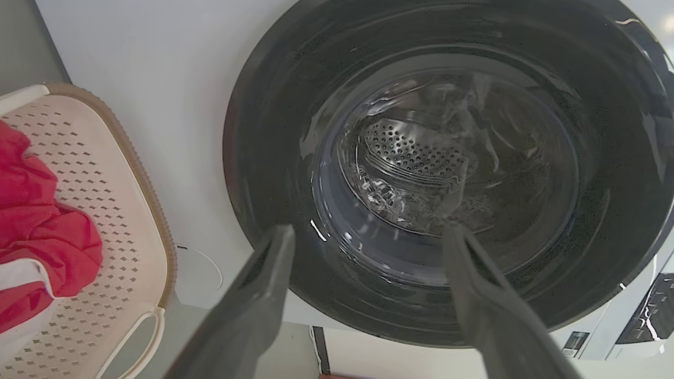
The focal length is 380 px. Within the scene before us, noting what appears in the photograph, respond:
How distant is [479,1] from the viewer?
0.311 m

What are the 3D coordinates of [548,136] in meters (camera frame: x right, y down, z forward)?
(0.228, -0.057, 0.390)

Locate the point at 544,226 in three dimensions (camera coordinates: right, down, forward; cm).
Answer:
(25.8, 4.5, 44.9)

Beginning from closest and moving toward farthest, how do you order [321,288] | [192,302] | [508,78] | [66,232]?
[508,78], [66,232], [321,288], [192,302]

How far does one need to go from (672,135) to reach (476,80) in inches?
7.51

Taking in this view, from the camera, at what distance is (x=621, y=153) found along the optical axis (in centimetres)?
35.4

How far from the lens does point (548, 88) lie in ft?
1.167

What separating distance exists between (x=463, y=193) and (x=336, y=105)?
0.206 meters

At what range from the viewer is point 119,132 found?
424mm

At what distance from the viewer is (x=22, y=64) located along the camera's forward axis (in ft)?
1.550

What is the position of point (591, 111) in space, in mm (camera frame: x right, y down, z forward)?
(246, -77, 346)

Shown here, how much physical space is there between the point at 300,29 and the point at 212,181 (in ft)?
0.847

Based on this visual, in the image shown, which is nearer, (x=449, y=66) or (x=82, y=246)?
(x=449, y=66)

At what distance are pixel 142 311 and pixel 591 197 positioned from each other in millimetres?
560

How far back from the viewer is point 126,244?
1.696ft

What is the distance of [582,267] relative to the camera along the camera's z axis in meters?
0.436

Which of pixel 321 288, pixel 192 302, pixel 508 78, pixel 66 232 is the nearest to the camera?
pixel 508 78

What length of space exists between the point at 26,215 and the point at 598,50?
59.0cm

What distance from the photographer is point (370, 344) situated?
5.503ft

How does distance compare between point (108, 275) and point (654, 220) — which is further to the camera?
point (108, 275)

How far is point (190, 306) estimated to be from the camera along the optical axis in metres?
0.753

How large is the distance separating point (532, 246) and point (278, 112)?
1.170 ft

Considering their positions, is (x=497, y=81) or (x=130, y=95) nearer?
(x=497, y=81)
